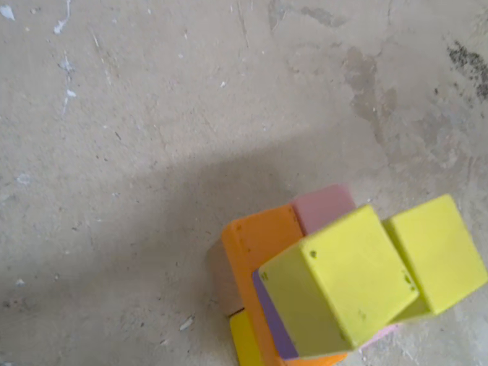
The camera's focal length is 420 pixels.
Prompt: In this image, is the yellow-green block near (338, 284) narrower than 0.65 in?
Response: Nope.

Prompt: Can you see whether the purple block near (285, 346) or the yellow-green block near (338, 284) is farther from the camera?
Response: My answer is the purple block.

